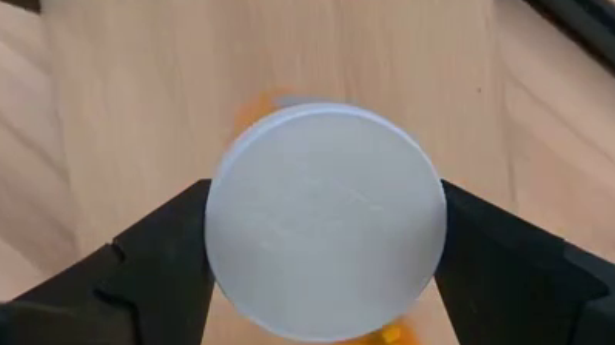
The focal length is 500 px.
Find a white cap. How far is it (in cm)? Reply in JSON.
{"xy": [325, 219], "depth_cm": 9.2}
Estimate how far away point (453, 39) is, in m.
0.221
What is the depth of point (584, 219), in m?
0.269
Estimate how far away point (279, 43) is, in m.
0.221
